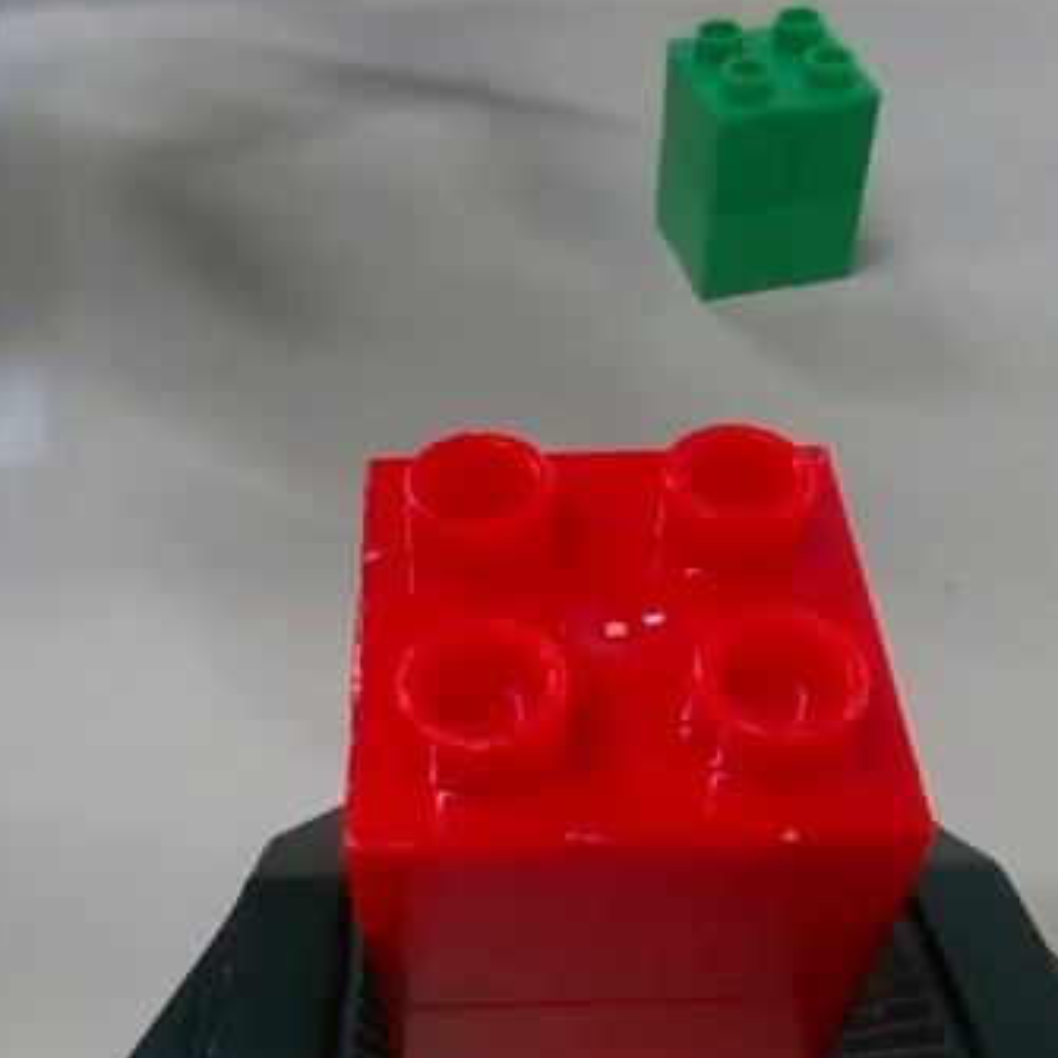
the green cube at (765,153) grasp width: 0.039 m.
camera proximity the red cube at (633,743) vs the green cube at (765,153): The red cube.
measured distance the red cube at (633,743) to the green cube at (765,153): 0.185 m.
